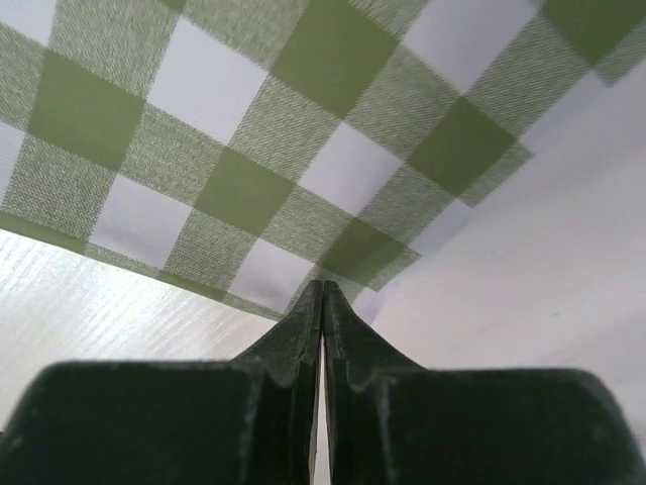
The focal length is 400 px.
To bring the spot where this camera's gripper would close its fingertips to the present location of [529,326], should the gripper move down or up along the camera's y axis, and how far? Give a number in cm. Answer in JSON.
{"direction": "down", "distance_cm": 2.3}

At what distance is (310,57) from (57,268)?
0.12 metres

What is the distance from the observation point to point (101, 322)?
164 millimetres

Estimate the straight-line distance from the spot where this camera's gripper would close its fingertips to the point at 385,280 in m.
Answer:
0.03

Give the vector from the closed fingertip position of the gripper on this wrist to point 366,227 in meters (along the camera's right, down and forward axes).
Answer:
(0.016, -0.022, -0.010)

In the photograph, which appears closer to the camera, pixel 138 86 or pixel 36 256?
pixel 138 86

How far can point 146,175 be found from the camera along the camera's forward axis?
120mm

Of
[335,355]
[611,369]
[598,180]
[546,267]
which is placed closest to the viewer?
[335,355]

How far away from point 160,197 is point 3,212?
51mm

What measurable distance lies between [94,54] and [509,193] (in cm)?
12.9

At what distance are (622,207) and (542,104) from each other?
5.8cm

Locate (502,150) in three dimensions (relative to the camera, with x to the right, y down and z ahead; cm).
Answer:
(5.5, -2.9, 12.2)

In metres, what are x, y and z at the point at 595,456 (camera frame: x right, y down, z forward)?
(0.020, 0.016, 0.029)

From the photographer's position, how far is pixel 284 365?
0.240 ft

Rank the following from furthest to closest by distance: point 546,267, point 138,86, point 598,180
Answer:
point 546,267
point 598,180
point 138,86

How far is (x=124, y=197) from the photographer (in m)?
0.12

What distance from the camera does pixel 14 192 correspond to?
12.1 cm

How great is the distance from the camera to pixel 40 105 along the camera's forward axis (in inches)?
4.12

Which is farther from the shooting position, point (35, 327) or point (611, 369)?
point (611, 369)

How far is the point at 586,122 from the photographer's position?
118mm

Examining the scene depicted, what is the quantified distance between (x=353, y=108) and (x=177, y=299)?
0.10 m

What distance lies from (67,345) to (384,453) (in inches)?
7.32

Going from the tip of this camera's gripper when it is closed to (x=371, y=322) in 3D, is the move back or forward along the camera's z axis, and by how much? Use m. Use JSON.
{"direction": "forward", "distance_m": 0.025}

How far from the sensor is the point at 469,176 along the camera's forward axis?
128mm

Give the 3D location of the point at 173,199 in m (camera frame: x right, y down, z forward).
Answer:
(-0.049, -0.014, 0.127)

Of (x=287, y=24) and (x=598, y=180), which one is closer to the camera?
(x=287, y=24)

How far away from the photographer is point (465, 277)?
0.522 ft
